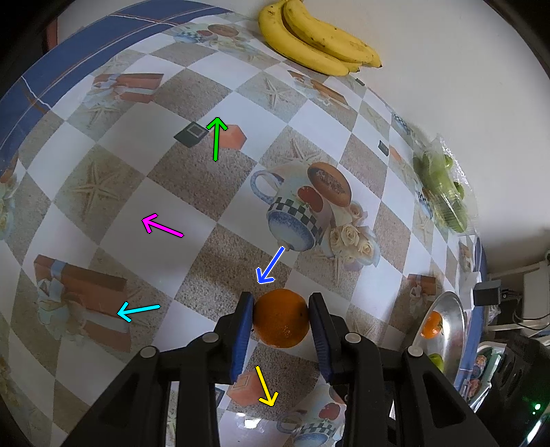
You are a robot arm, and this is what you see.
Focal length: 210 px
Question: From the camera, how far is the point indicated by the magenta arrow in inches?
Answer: 4.9 in

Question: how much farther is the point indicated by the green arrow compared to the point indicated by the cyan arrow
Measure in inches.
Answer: 2.2 in

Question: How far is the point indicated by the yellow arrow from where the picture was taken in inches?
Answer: 5.2 in

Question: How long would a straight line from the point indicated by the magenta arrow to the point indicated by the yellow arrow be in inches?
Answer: 6.6 in

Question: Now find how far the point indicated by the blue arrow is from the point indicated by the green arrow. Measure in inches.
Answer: 5.7 in

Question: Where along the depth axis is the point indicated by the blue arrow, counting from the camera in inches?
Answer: 6.0 in

